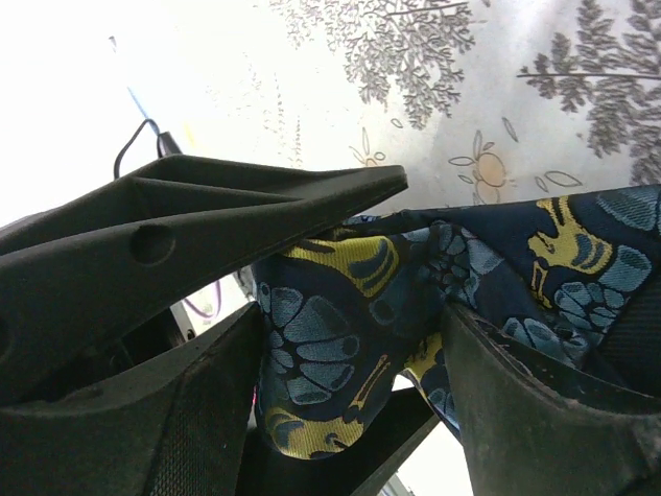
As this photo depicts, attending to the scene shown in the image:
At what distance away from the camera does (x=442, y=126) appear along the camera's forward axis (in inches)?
5.17

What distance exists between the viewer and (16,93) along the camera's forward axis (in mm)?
641

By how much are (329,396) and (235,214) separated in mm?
61

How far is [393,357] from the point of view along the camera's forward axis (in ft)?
0.45

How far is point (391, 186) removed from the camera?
5.22 inches

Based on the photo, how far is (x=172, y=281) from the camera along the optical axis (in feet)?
0.32

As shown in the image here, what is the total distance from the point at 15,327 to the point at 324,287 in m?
0.07

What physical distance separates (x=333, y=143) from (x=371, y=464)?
0.416ft

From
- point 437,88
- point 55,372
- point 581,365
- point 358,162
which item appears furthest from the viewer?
point 358,162

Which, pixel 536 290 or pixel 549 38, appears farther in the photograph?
pixel 536 290

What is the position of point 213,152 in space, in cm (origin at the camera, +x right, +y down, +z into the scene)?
(-10.1, -8.2, 39.9)

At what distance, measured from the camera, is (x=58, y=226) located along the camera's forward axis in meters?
0.10

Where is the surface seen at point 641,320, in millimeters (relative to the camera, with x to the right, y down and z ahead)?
(66, 15, 91)

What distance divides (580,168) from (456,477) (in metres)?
0.20

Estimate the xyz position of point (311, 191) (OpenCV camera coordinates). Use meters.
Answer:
(-0.005, -0.016, 0.131)

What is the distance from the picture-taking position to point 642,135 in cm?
8.3

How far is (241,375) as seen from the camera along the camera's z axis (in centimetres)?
11.7

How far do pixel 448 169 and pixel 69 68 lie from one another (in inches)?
27.26

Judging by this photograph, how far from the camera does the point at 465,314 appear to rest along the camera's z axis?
0.405 feet

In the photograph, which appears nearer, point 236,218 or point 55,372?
point 55,372

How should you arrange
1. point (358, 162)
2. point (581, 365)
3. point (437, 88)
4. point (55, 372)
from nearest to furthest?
point (55, 372) < point (581, 365) < point (437, 88) < point (358, 162)

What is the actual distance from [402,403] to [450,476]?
4.00 inches

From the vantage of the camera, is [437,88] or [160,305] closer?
[160,305]
